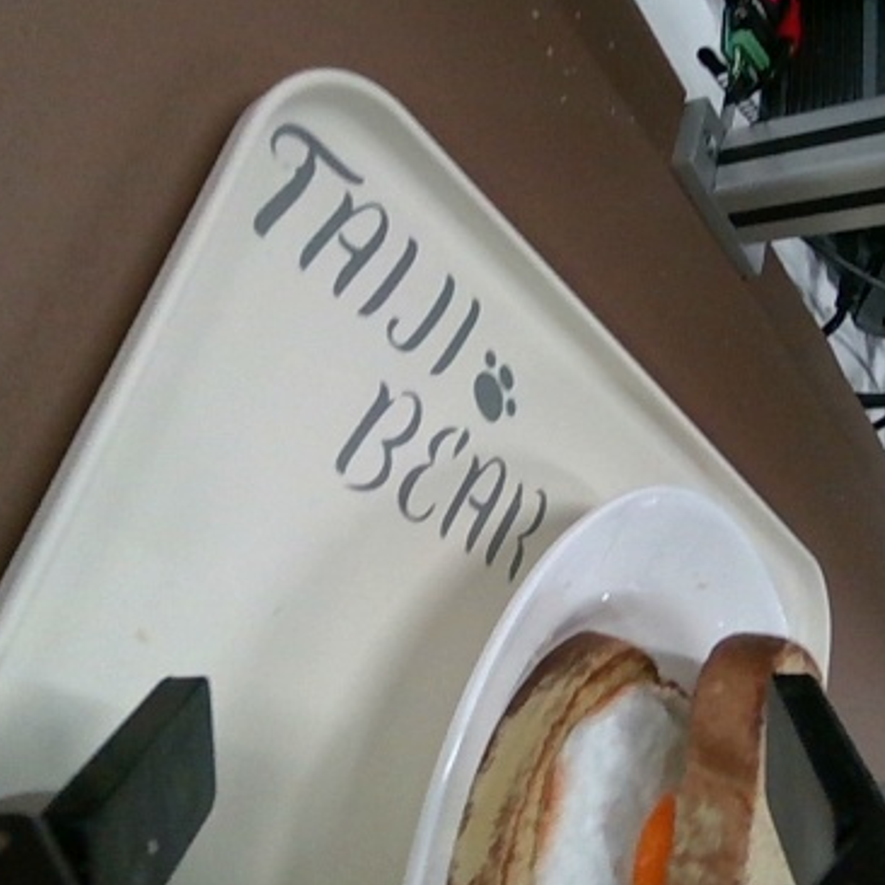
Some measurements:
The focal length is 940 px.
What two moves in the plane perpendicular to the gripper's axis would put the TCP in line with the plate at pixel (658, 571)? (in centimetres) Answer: right: 4.3 cm, then down: 2.1 cm
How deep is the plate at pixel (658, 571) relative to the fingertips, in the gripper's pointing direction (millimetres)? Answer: 126 mm
